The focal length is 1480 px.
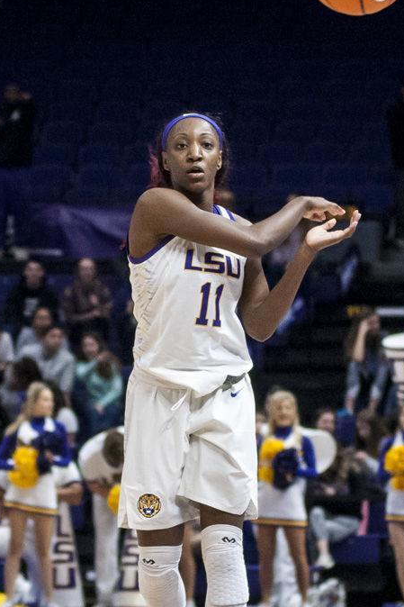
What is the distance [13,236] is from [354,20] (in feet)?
20.6

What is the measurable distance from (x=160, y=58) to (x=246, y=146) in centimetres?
249

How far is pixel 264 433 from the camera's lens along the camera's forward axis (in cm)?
1157

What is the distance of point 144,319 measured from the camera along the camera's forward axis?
4.76 metres

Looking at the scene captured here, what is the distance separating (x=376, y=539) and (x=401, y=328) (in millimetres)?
3740

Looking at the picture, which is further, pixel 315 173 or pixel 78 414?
pixel 315 173

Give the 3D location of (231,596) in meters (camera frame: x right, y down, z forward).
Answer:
(0.09, 0.91, 4.58)

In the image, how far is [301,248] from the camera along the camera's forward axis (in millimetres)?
4739

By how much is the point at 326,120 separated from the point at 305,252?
14.3 metres

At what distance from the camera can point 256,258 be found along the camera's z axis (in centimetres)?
475

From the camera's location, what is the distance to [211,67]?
1992 centimetres

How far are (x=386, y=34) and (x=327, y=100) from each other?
63.0 inches

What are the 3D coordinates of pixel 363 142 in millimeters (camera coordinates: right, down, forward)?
(1991, -1986, 18255)

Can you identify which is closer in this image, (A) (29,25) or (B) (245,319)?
(B) (245,319)

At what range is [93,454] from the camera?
37.1 feet

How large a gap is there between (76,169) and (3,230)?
2229 mm

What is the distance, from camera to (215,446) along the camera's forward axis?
15.0 ft

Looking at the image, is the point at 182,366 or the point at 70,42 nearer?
the point at 182,366

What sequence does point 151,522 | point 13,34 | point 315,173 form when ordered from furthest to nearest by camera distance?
point 13,34 > point 315,173 > point 151,522

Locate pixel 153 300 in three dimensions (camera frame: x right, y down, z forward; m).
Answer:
(-0.15, -0.01, 4.72)

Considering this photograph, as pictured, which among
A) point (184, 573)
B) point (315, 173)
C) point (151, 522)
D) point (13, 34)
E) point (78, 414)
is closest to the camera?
point (151, 522)

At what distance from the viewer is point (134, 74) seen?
20.2 m

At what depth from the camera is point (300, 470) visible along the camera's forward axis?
11.0 m
